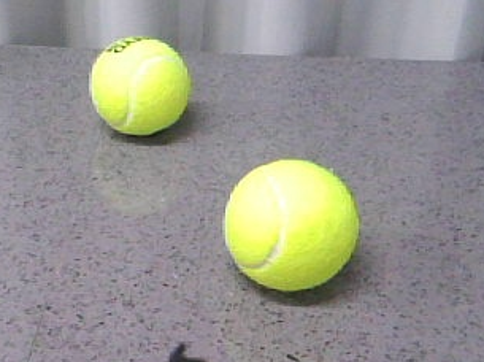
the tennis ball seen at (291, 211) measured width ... 66 millimeters
